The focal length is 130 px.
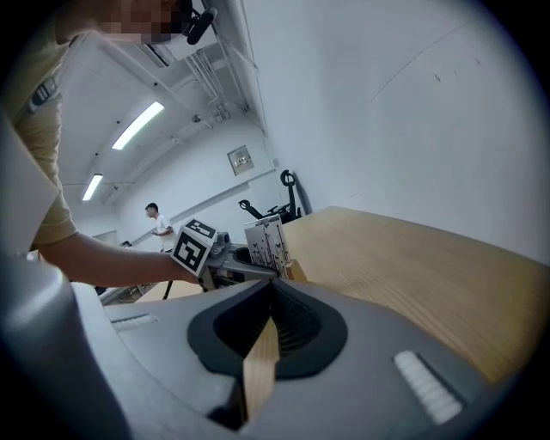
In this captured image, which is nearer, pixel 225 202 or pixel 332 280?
pixel 332 280

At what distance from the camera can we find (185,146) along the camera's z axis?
97.18 inches

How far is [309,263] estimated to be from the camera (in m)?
0.259

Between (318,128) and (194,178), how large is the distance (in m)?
2.877

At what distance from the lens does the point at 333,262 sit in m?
0.223

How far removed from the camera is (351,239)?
0.271 metres

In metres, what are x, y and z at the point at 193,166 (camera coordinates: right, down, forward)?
(-1.726, -1.081, 2.546)

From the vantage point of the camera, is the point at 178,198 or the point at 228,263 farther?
the point at 178,198

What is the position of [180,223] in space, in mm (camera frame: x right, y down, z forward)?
(-2253, 200, 2823)

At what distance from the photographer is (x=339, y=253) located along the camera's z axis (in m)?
0.241

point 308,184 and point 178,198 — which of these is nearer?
point 308,184

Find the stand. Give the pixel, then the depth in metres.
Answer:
(268, 245), 0.208 metres

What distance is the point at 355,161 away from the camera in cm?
35.3

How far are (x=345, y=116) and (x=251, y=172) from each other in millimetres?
2411

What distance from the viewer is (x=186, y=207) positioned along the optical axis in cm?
270.7

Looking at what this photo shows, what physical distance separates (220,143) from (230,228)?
186.6 cm

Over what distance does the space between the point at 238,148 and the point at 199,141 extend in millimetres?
945

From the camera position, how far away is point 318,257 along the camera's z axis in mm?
266
